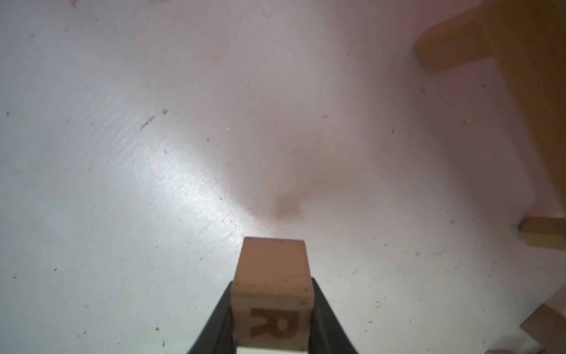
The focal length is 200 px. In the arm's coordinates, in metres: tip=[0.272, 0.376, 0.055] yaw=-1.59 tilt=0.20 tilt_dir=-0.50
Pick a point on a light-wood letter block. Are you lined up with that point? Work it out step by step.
Light-wood letter block: at (272, 275)
Going straight down, the gripper lands at: (276, 290)
Offset right in the picture ~ -0.002 m
Offset up in the picture ~ 0.020 m
Picture right, in the arm's axes = (cos(yaw), sin(yaw)) = (cos(-1.59), sin(-1.59)) = (-0.019, -1.000)
Picture up, in the arm's axes = (-sin(yaw), cos(yaw)) = (1.000, -0.019)
Move = offset right * picture right + offset up * picture up = -0.002 * (-0.019, -1.000) + 0.020 * (1.000, -0.019) = (0.020, 0.002) m
Goal = tip + move = (0.272, 0.376) + (0.020, 0.002) = (0.292, 0.378) m
Length of the move = sqrt(0.020**2 + 0.002**2) = 0.02010 m
Lined up (within 0.02 m)? 0.02010 >= 0.02, so no
